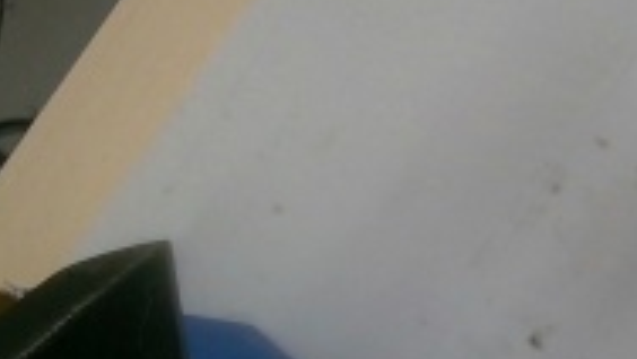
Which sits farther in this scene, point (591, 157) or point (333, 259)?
point (333, 259)

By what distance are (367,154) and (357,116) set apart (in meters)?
0.022

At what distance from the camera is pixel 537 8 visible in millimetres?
371

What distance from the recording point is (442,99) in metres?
0.380

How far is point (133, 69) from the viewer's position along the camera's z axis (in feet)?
1.556

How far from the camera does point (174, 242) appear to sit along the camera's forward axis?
42.3cm

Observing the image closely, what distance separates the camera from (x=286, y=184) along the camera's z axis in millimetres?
404

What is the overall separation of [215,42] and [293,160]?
0.316 ft

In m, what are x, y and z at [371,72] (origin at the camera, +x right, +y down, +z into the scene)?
(0.030, -0.057, 0.400)

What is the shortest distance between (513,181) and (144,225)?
0.207 meters

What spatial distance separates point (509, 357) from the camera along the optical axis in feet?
1.102

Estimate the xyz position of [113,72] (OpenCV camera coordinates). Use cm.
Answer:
(-11.9, -6.3, 48.0)

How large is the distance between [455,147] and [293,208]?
9.3 cm

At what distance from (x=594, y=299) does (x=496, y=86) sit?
119 millimetres

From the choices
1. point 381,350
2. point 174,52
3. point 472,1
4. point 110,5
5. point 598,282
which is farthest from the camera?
point 110,5

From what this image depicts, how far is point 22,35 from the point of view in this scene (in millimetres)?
1408

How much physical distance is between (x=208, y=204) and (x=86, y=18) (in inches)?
40.78

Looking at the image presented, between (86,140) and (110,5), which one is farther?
(110,5)

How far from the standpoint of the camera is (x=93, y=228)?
44.7cm

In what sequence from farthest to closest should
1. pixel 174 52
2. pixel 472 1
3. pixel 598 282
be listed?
1. pixel 174 52
2. pixel 472 1
3. pixel 598 282

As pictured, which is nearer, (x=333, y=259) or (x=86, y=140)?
(x=333, y=259)

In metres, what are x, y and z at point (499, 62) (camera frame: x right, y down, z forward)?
(0.093, -0.060, 0.373)

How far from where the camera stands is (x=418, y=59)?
39.1 cm
